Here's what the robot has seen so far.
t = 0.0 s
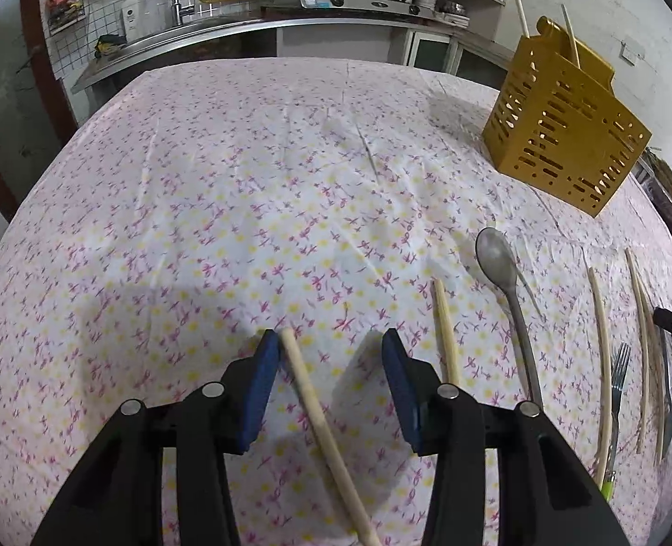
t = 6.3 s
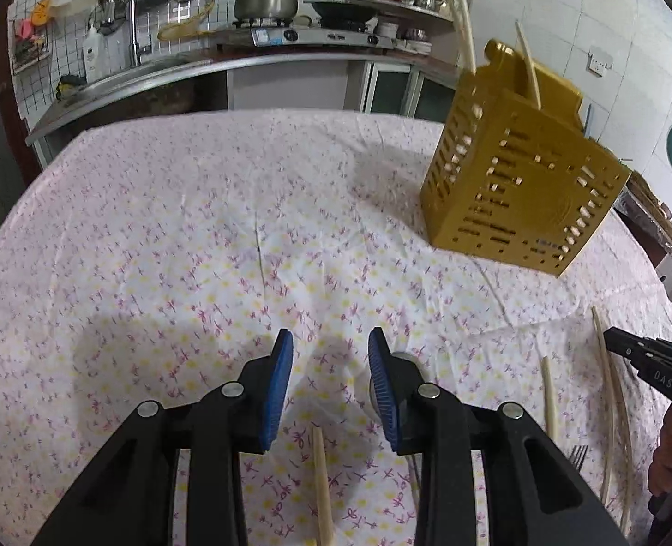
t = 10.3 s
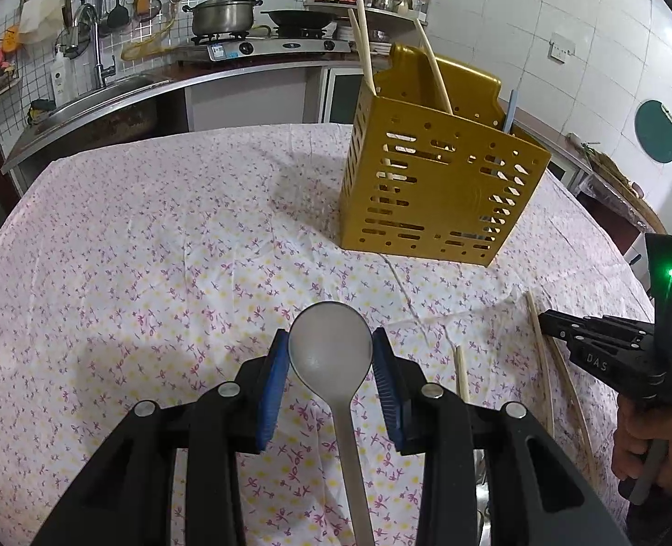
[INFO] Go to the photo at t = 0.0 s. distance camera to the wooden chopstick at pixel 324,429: 10.4 cm
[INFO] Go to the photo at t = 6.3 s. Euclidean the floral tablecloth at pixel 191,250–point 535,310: 26.4 cm
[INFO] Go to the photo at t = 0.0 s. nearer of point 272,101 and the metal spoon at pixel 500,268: the metal spoon at pixel 500,268
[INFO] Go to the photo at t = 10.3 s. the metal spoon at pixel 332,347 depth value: 11.9 cm
